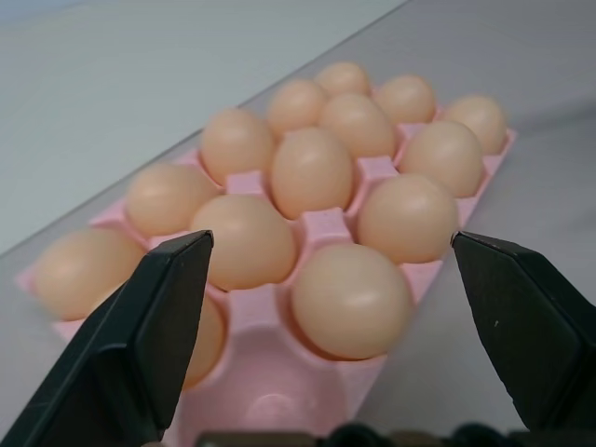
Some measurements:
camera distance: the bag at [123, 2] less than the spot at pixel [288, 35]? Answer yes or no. I don't see any bag in this image.
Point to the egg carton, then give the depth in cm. [321, 226], 14.8 cm
